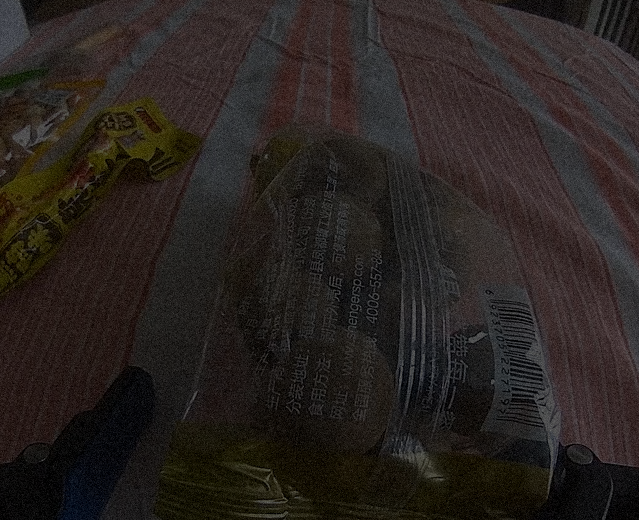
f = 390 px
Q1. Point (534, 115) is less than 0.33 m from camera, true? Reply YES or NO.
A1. YES

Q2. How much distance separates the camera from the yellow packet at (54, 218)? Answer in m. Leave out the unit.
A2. 0.143

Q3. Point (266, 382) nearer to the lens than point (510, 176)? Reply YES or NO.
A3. YES

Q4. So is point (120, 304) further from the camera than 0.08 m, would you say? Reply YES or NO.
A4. YES

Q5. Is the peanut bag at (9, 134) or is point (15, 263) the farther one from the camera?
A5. peanut bag at (9, 134)

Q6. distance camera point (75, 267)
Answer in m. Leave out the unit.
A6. 0.140

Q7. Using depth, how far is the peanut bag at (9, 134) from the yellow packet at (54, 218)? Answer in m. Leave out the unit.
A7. 0.090

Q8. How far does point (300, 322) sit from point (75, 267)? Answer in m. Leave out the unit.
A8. 0.122

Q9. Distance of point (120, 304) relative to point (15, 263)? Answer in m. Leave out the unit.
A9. 0.056

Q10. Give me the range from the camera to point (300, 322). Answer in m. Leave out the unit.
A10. 0.069

